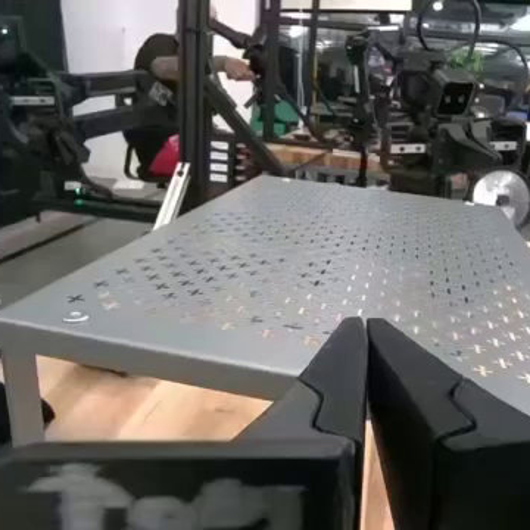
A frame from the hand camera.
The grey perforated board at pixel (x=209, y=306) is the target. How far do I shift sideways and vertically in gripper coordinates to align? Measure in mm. It's 61 millimetres to the left and 30 millimetres down.
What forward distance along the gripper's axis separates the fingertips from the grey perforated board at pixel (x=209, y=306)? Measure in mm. It's 81 millimetres.
